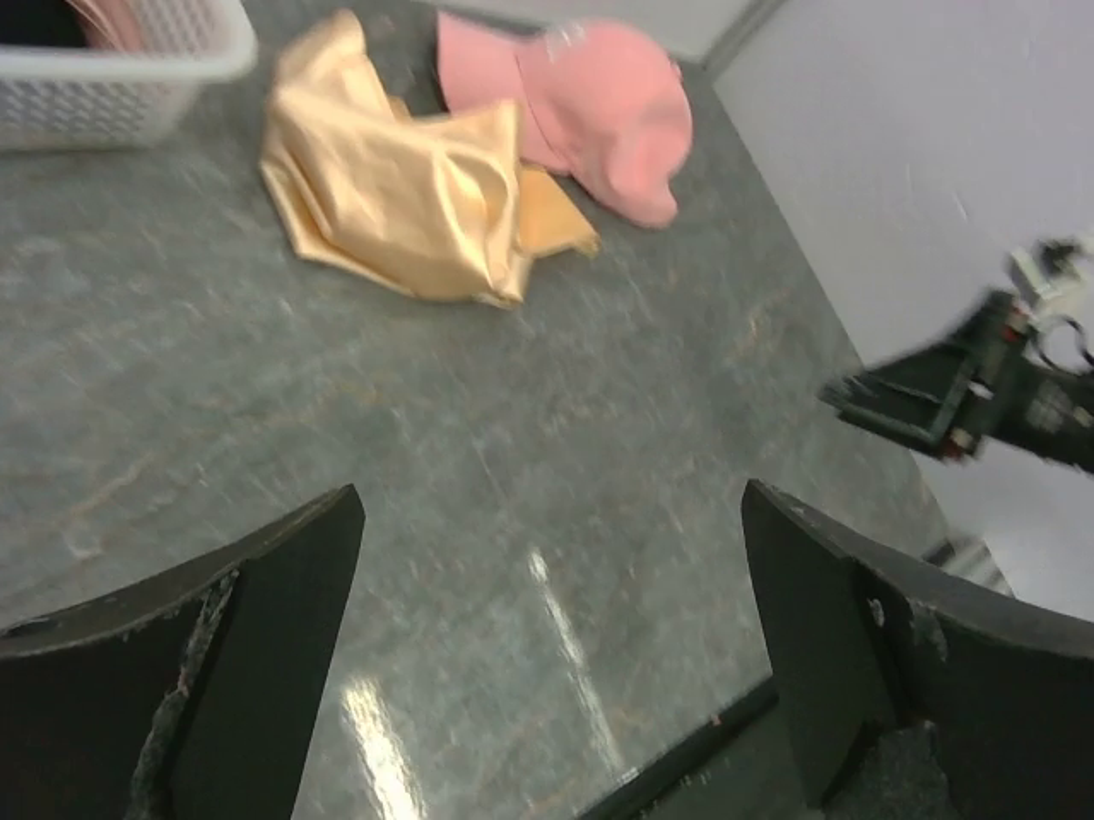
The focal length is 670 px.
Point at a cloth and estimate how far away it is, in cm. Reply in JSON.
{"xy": [394, 197], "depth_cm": 44.5}
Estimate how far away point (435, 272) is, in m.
0.473
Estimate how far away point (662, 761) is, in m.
0.459
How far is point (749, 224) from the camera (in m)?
0.804
